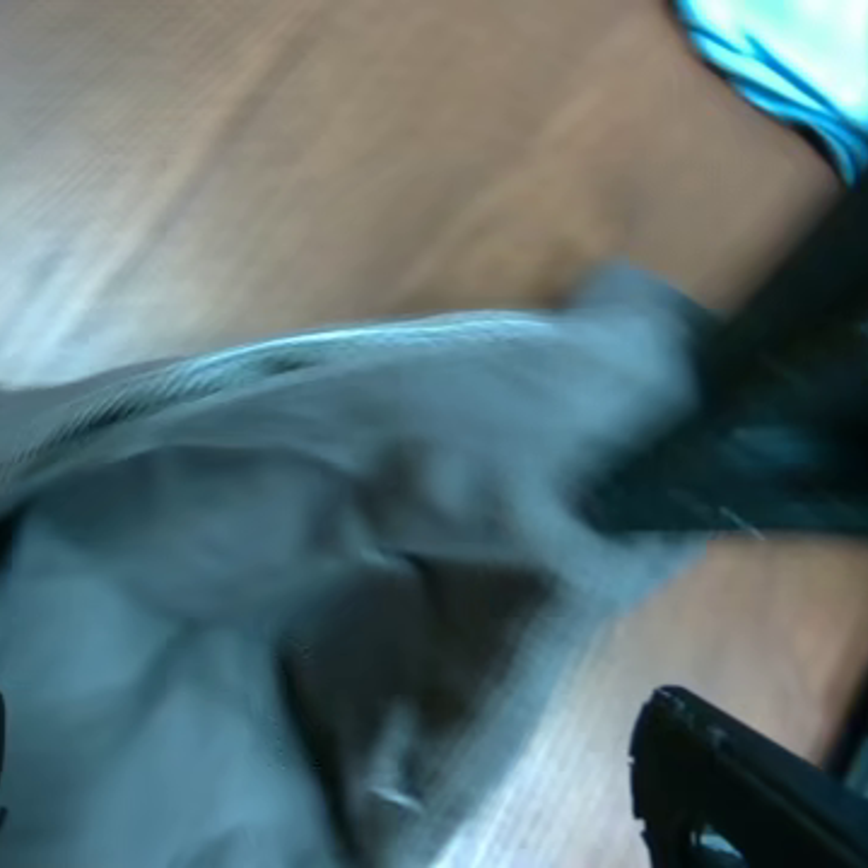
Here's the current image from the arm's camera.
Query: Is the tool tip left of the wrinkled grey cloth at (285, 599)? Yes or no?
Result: no
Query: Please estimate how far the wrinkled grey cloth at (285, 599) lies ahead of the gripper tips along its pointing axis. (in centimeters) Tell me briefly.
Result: I'd say 20.8 cm.
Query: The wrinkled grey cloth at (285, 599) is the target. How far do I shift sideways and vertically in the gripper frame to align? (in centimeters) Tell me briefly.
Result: Move 1.7 cm left and 14.4 cm down.
